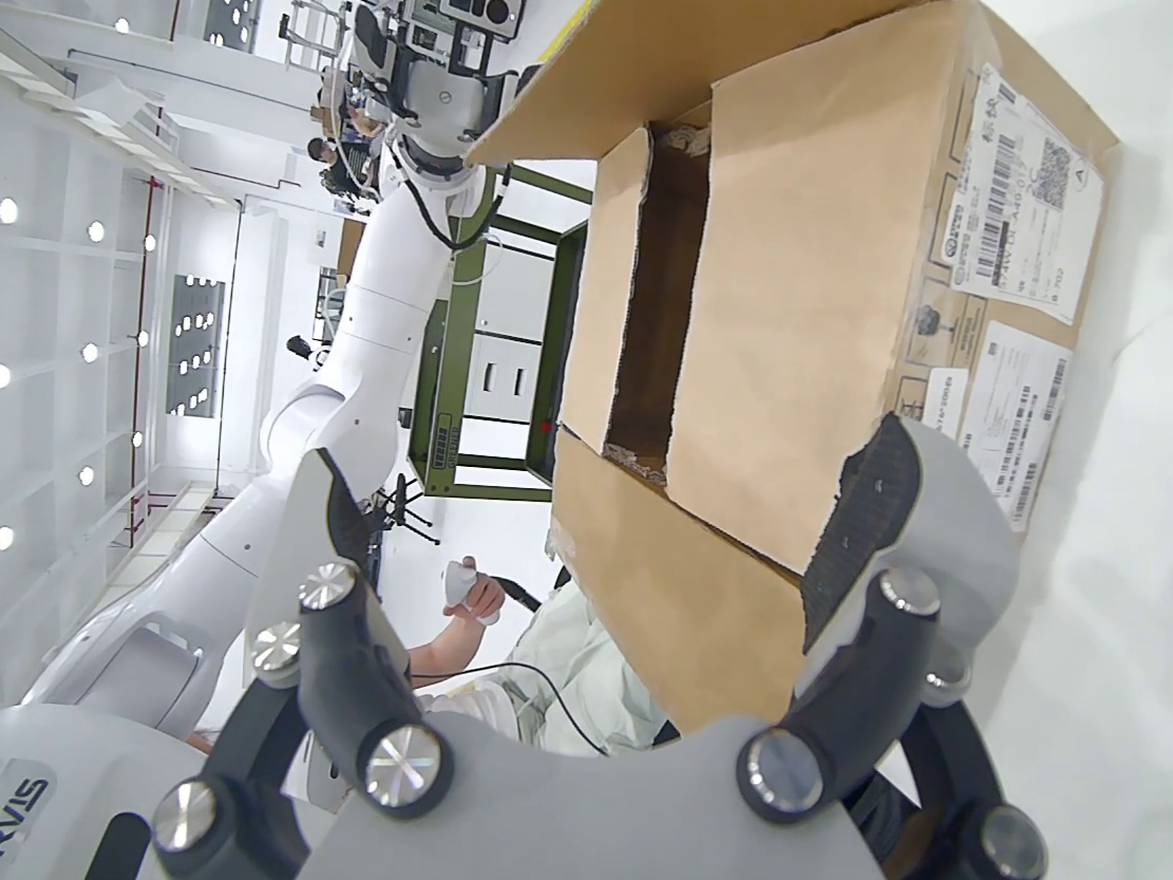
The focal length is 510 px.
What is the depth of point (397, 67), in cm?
33.9
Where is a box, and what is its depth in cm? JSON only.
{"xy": [849, 195], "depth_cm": 20.1}
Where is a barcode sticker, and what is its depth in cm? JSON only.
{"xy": [1023, 373], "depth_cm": 23.8}
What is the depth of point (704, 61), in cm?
23.9
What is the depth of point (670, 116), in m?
0.316
